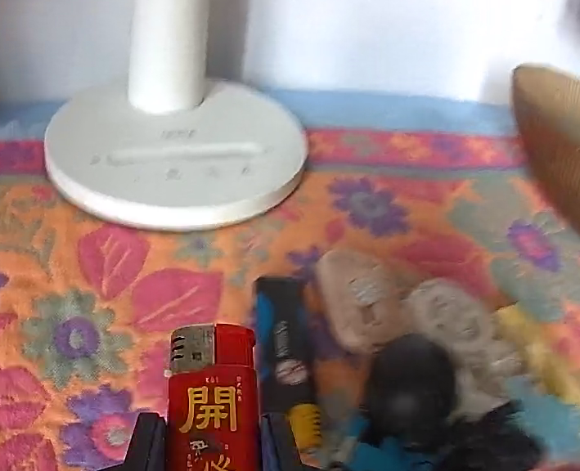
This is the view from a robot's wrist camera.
Of point <242, 444> and point <258, 278>, which one is farther from the camera?
Options: point <242, 444> | point <258, 278>
point <258, 278>

Compute the depth of point <136, 340> in camera coordinates.
Options: 93 millimeters | 65 millimeters | 193 millimeters | 134 millimeters
193 millimeters

Point <463, 280> and point <402, 453>: distance?
Options: 598 millimeters | 1292 millimeters | 128 millimeters | 276 millimeters
128 millimeters

Estimate depth: point <217, 420>.
Options: 109 millimeters | 173 millimeters
109 millimeters

Work out how far point <258, 278> is from point <242, 444>.
Options: 13 millimeters | 119 millimeters | 28 millimeters | 57 millimeters
119 millimeters

Say the depth of point <463, 280>.
Options: 263 millimeters | 152 millimeters
263 millimeters

Which is closer: point <57, 67>, point <402, 453>?
Options: point <57, 67> | point <402, 453>
point <402, 453>

